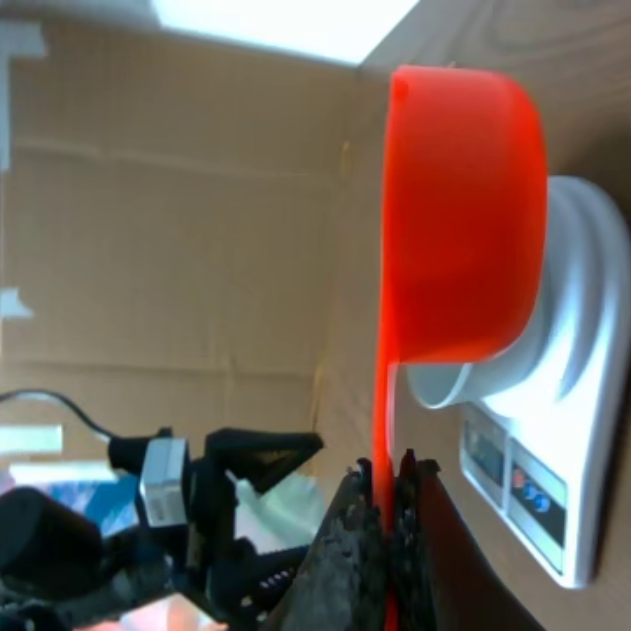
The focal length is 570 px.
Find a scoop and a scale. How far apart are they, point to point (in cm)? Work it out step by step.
Scoop: pixel (453, 279), depth ≈ 9.8 cm
Scale: pixel (538, 428), depth ≈ 32.9 cm
Difference across the image ≈ 10.9 cm
Depth difference = 32.9 − 9.8 = 23.1 cm
Straight-line distance = √(difference across the image² + depth difference²) = √(10.9² + 23.1²) = 25.5 cm
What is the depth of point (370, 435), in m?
0.755
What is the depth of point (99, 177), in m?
0.978
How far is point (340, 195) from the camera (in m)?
1.080
